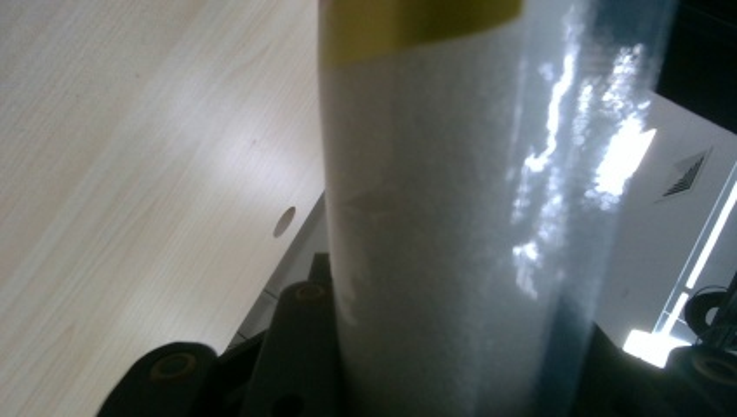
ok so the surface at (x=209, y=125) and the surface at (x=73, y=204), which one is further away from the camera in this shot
The surface at (x=209, y=125).
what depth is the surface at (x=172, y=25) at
About 0.198 m.
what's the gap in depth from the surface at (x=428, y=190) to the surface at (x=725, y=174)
About 2.089 m.
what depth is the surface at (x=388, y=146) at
About 0.053 m.
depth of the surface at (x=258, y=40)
About 0.269 m.
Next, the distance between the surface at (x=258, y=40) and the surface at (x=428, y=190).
About 0.261 m.
